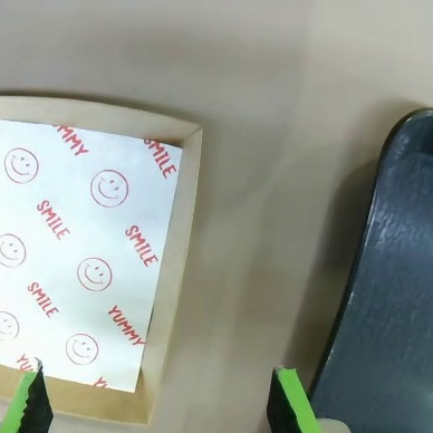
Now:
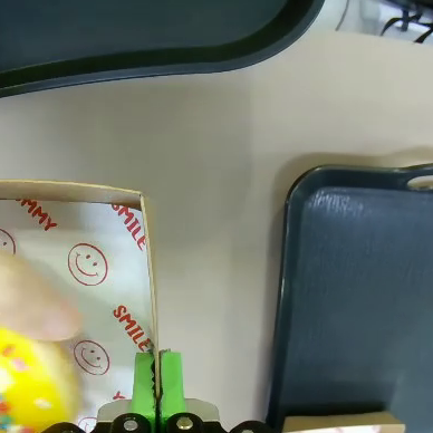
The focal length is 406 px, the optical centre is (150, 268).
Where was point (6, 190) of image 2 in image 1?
moved
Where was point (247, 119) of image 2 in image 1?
[325, 21]
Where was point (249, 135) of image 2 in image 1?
[325, 45]
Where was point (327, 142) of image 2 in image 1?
[430, 88]
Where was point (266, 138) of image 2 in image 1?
[349, 56]
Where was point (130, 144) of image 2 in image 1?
[129, 18]
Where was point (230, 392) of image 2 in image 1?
out of view
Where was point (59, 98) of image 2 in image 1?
out of view
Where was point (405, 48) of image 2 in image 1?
out of view
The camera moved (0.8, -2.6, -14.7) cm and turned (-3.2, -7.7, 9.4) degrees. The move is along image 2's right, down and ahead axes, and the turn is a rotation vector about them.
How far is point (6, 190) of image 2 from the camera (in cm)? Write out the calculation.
In image 1: it moved, so can't triangulate
Estimated depth ≈ 14.6 cm
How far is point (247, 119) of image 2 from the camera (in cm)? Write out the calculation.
In image 1: (325, 21)
Lens distortion: too large to triangulate
Estimated depth ≈ 28.0 cm
